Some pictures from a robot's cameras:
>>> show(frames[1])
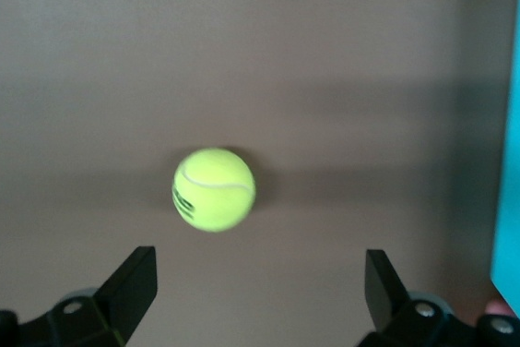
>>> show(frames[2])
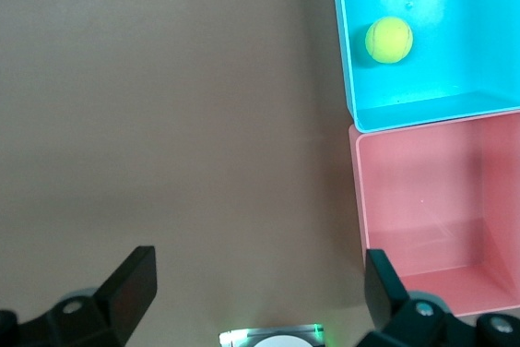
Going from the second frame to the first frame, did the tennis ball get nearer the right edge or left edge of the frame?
Left edge.
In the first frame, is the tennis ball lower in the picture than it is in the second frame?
Yes.
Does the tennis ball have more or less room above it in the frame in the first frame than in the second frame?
More.
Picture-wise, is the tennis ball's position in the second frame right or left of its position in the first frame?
Right.
